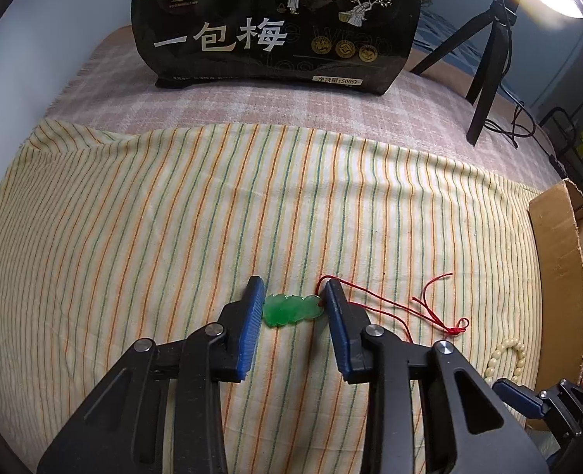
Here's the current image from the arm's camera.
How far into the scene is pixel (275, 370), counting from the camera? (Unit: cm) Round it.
11 cm
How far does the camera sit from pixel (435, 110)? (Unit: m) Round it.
0.20 m
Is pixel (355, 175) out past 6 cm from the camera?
yes
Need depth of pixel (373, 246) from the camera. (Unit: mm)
134 mm
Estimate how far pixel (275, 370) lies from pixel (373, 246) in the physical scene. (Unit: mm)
87 mm
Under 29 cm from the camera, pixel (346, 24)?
yes
